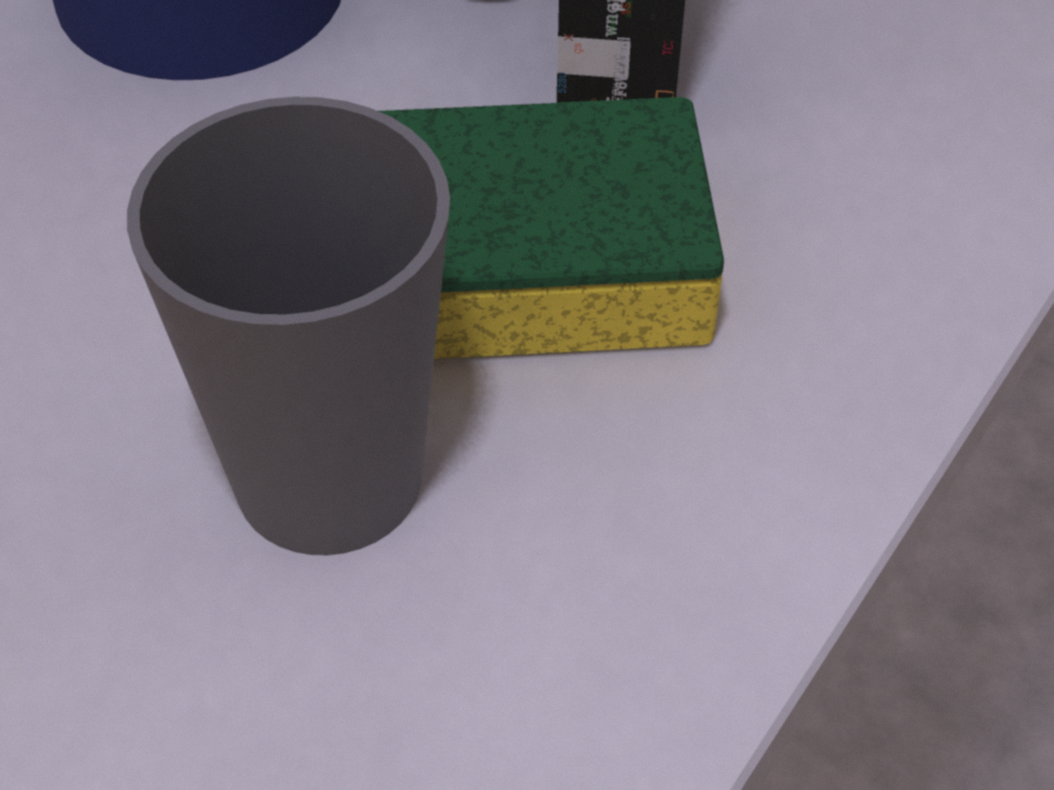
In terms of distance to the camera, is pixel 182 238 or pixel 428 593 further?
pixel 428 593

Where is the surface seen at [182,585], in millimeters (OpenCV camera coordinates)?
(-94, 52, 466)

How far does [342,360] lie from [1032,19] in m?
0.344

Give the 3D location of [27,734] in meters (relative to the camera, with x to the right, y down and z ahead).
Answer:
(-0.128, 0.087, 0.438)

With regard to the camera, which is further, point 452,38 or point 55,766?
point 452,38

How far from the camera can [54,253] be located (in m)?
0.544

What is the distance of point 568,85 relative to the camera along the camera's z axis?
56.0 centimetres

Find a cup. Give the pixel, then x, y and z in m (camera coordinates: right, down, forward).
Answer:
(299, 246), at (-0.061, -0.040, 0.458)

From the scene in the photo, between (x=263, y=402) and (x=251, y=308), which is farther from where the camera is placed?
(x=251, y=308)

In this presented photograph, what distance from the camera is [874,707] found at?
1.471 metres

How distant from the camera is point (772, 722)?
17.35 inches

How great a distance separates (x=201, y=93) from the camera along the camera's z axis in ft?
1.945

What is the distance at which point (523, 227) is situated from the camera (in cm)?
50.2

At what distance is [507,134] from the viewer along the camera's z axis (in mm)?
527

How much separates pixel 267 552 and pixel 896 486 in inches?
7.06

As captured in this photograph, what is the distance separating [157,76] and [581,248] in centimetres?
18.9

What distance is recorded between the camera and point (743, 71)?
0.601m
